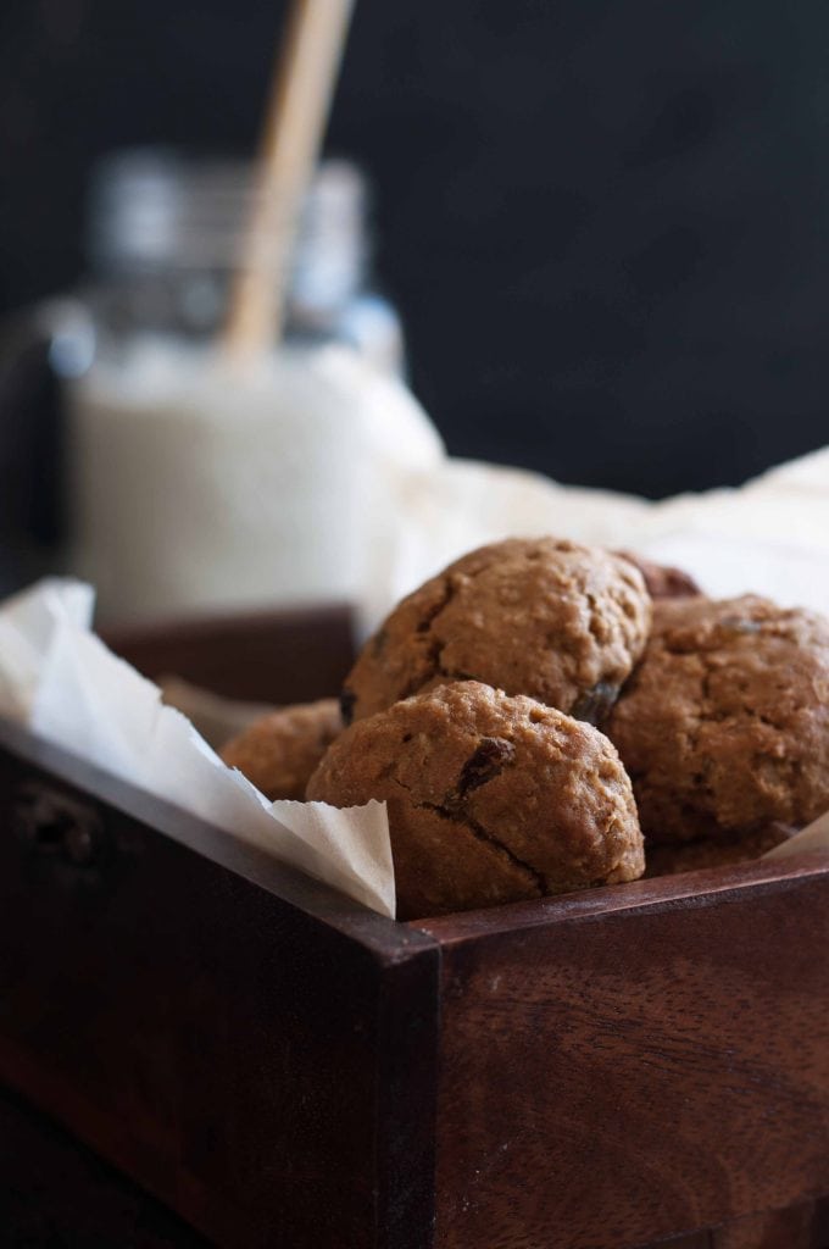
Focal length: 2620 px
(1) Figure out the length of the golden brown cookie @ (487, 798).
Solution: ~5.2 cm.
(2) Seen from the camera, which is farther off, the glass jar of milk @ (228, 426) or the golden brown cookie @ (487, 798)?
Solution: The glass jar of milk.
